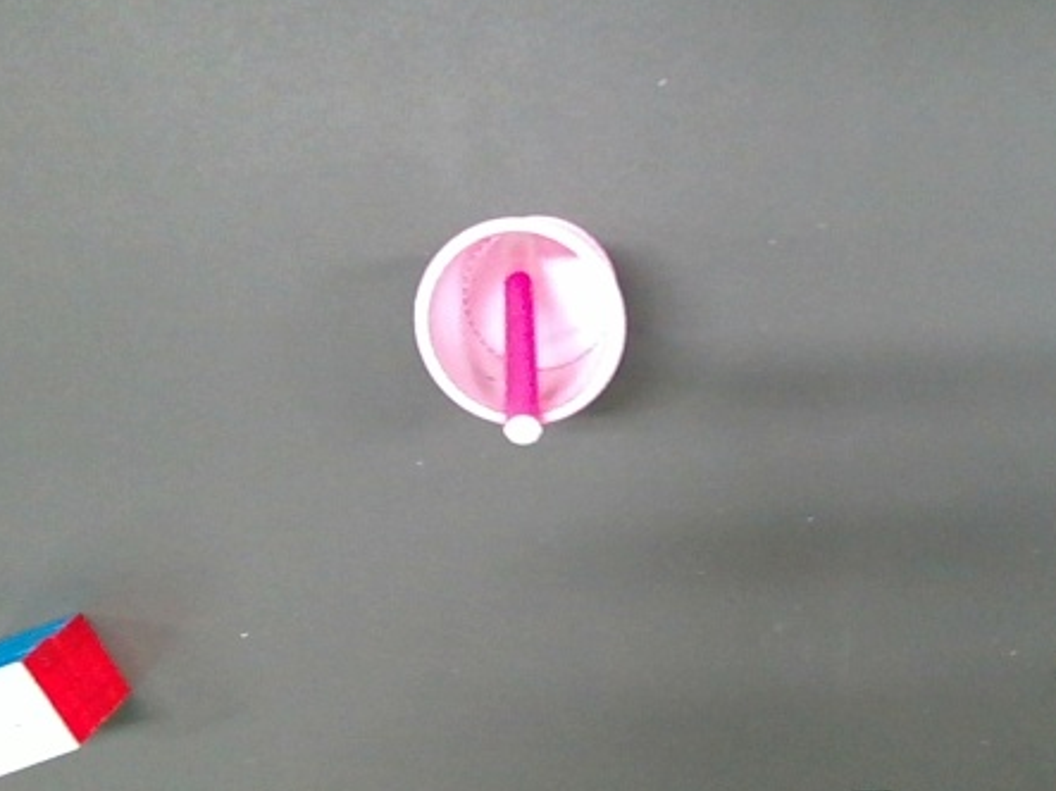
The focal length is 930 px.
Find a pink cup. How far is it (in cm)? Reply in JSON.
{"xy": [578, 337], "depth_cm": 49.5}
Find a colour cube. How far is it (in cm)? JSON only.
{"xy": [32, 694], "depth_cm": 50.0}
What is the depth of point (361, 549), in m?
0.541
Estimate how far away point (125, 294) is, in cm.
48.9
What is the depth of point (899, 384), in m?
0.513
